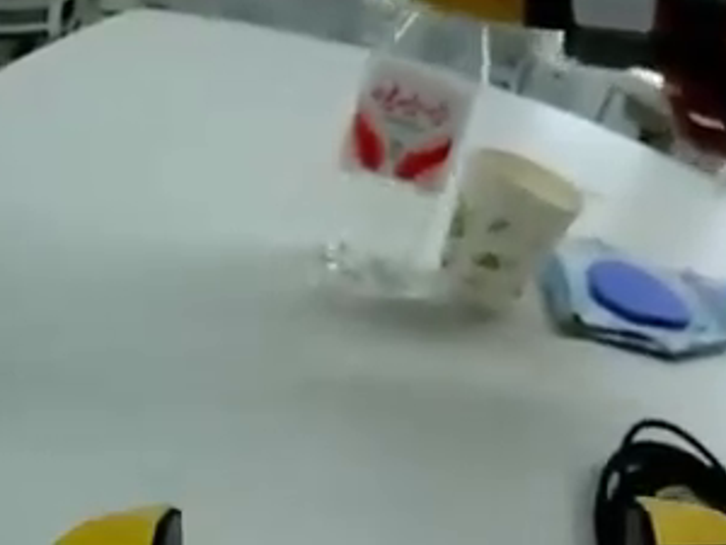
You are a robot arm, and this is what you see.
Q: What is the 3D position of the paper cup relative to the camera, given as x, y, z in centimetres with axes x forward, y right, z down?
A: (26.1, 6.2, -3.3)
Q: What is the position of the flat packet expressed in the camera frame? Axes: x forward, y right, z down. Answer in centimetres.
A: (37.3, 22.3, 0.7)
